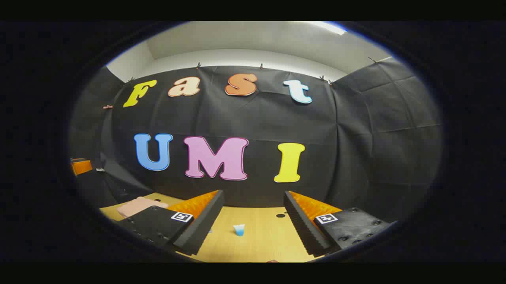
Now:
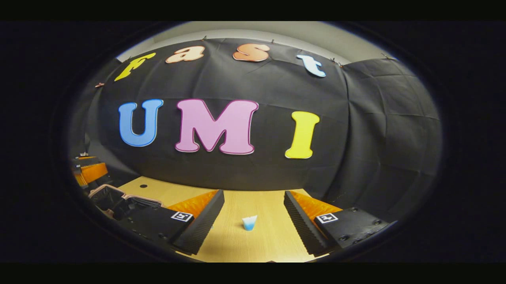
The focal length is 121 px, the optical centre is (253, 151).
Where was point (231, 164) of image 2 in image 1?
[230, 187]
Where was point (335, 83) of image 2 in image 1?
[322, 107]
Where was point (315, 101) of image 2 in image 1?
[301, 130]
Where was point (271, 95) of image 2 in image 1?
[259, 130]
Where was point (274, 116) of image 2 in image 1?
[263, 149]
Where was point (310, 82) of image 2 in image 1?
[296, 111]
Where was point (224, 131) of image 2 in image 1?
[222, 163]
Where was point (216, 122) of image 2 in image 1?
[215, 156]
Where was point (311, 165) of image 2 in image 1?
[301, 186]
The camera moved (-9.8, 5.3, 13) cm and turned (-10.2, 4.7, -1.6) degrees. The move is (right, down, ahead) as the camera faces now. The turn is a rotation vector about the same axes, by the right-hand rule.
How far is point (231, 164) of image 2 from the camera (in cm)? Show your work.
Same point in image 1: (230, 187)
Lens distortion: too large to triangulate
Depth ≈ 57.4 cm
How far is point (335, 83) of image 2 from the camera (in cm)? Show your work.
Same point in image 1: (322, 107)
Lens distortion: too large to triangulate
Depth ≈ 50.7 cm
